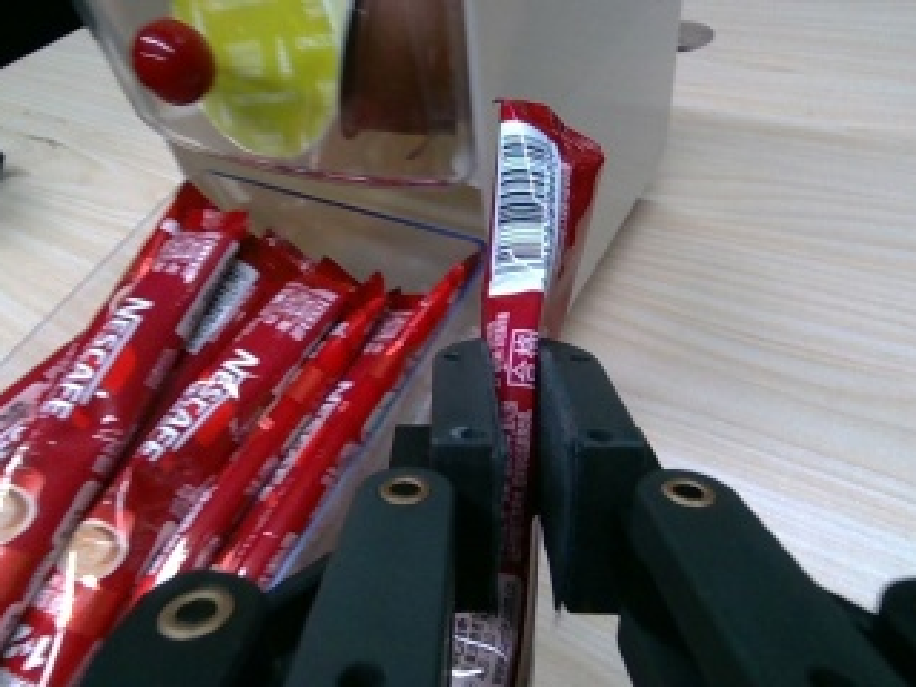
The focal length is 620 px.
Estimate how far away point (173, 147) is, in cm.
20.6
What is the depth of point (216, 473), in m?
0.163
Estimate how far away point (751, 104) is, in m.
0.337
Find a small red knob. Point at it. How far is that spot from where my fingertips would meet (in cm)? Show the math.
Where the fingertips would meet: pixel (497, 379), depth ≈ 11.2 cm
Small red knob: pixel (170, 58), depth ≈ 13.1 cm
Forward = object depth − fingertip depth = 13.1 − 11.2 = 1.9 cm
Right of the fingertips ≈ -6.8 cm
Down from the fingertips ≈ -6.7 cm
Total distance = √(forward² + right² + down²) = √(1.9² + (-6.8)² + (-6.7)²) = 9.7 cm
